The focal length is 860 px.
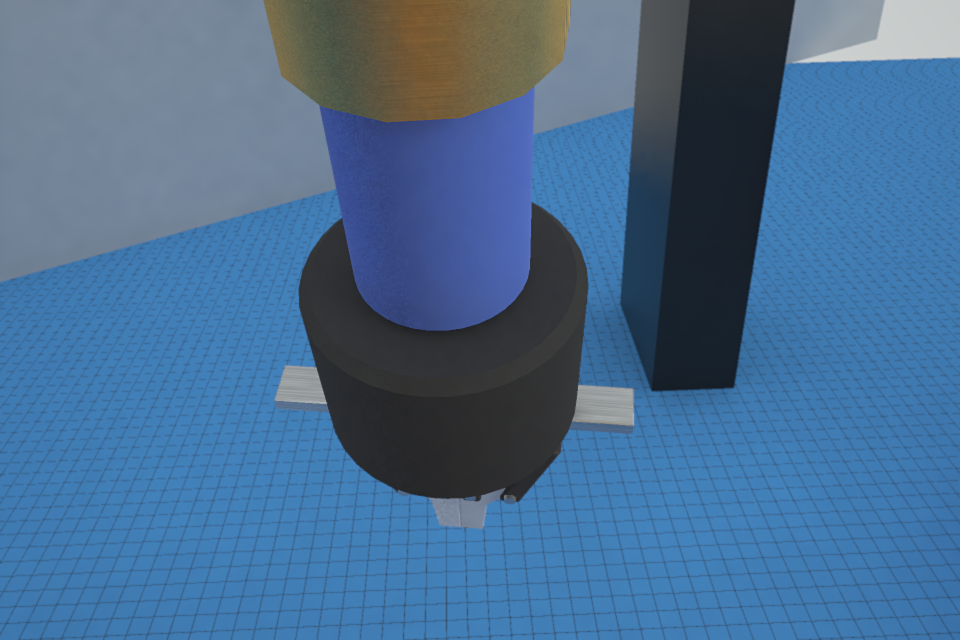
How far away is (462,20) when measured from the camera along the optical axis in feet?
0.497

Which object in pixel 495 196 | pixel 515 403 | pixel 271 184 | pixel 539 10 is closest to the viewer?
pixel 539 10

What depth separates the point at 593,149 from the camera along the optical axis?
319.5 centimetres

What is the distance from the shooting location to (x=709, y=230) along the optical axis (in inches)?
65.92

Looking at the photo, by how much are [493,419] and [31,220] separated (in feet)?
8.181

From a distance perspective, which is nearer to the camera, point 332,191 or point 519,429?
point 519,429

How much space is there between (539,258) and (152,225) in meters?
2.558

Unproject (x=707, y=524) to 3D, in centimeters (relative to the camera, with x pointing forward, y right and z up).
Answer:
(152.6, 40.5, -36.4)

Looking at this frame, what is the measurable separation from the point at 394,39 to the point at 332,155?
2.02 inches

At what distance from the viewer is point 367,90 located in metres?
0.162

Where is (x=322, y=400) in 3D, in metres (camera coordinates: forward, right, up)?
(0.291, -0.053, -0.027)

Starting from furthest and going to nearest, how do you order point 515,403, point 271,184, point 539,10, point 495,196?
point 271,184
point 515,403
point 495,196
point 539,10

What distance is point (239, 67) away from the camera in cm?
255.0

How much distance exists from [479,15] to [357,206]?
2.50 inches

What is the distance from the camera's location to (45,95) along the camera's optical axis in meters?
2.268

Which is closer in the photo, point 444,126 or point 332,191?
point 444,126

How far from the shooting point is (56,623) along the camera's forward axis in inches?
54.01

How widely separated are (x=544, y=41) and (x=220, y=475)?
1628mm

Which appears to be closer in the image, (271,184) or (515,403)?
(515,403)

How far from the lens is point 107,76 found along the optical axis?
2.341 metres

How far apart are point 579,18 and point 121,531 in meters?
2.514

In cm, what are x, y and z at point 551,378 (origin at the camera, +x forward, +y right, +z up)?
(23.6, 2.0, -1.6)

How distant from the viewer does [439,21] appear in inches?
5.93
